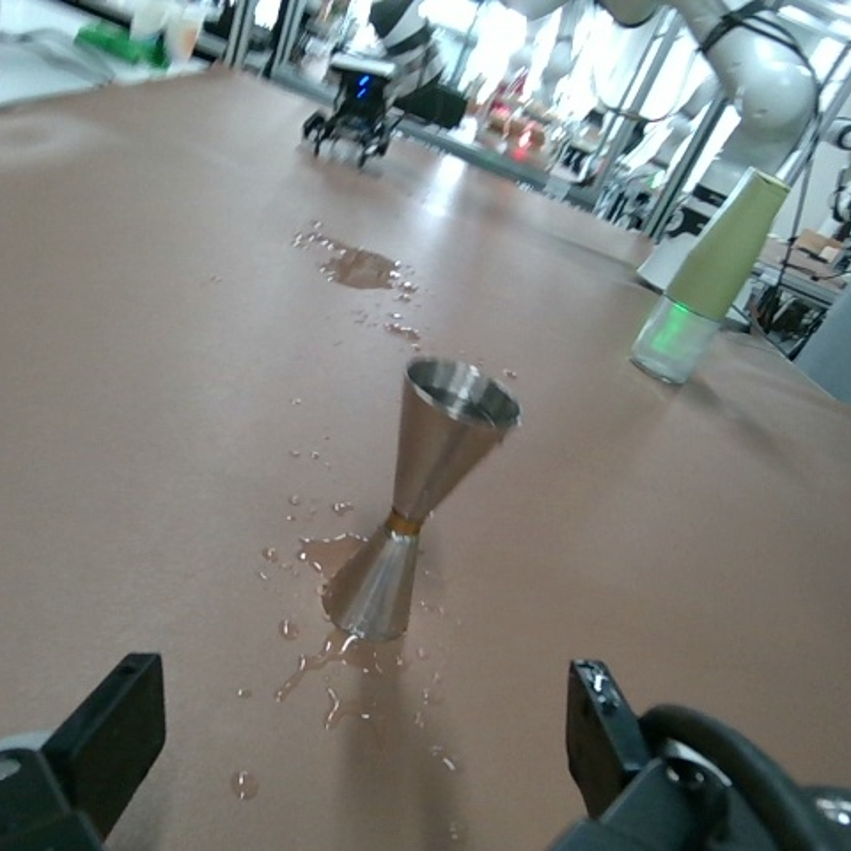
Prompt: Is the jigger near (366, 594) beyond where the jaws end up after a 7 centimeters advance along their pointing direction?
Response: Yes.

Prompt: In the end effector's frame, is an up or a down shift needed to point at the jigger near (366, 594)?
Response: down

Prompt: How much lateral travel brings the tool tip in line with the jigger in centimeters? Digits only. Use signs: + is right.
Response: -1.0

